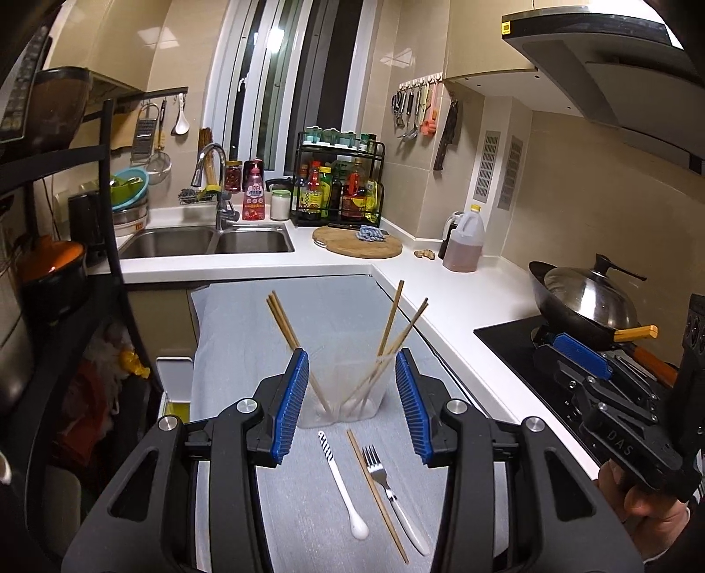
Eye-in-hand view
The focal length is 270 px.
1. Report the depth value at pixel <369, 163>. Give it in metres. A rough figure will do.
Pixel <369, 163> sits about 1.25 m away.
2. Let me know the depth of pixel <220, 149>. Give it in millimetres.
About 863 mm from the camera.
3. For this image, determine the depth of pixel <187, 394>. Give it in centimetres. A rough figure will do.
That's 83 cm.
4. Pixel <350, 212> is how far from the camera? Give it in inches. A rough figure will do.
Its depth is about 47 in.
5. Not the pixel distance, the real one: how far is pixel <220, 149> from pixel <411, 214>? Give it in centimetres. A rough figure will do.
Around 80 cm.
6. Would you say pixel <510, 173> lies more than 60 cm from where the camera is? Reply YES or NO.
YES
